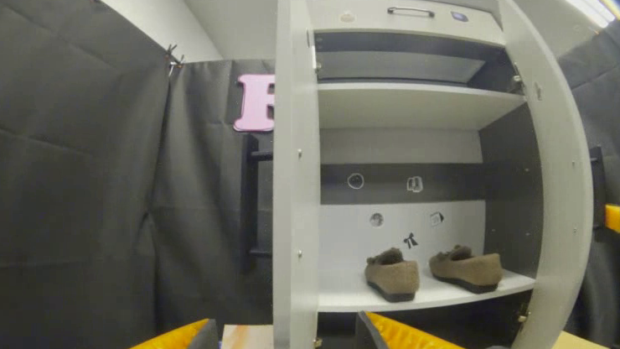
Prompt: What's the camera depth reading for the surface at (x=419, y=202)?
Response: 0.661 meters.

Prompt: Need depth of the surface at (x=466, y=91) from the camera.
Response: 0.456 meters.

Prompt: So how far away from us is the cabinet at (x=411, y=15) in this picture?
Response: 0.481 meters.

Prompt: How distant is the surface at (x=157, y=121) from the cabinet at (x=411, y=15)?
Response: 1.057 meters.

Prompt: Check which of the surface at (x=245, y=92) and the surface at (x=415, y=101) is farther from the camera.
Response: The surface at (x=245, y=92).

Prompt: Find the distance between the surface at (x=89, y=313) and the surface at (x=415, y=101).
Response: 1.144 meters.

